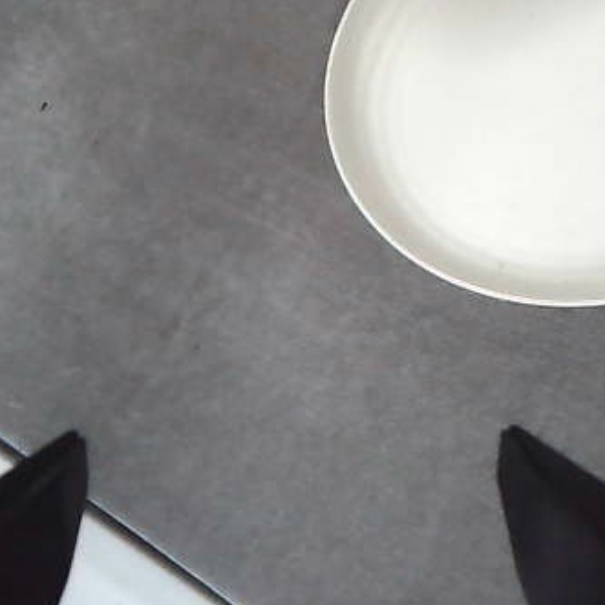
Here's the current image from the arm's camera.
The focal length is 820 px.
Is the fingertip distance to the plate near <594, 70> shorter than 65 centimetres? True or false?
True.
